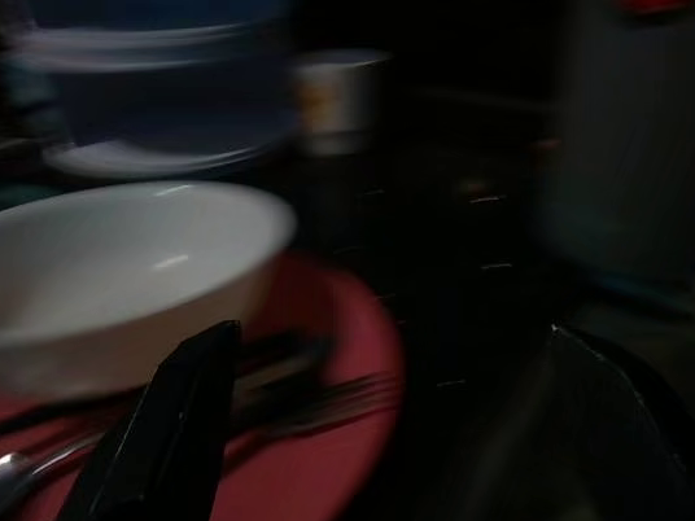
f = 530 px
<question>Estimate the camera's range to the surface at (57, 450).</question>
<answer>7.4 inches</answer>
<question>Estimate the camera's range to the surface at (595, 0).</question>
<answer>10.5 inches</answer>
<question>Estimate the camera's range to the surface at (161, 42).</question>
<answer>16.4 inches</answer>
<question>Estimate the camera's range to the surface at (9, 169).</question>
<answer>18.7 inches</answer>
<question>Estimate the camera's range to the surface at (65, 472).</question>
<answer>7.2 inches</answer>
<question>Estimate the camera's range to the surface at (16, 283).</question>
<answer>9.8 inches</answer>
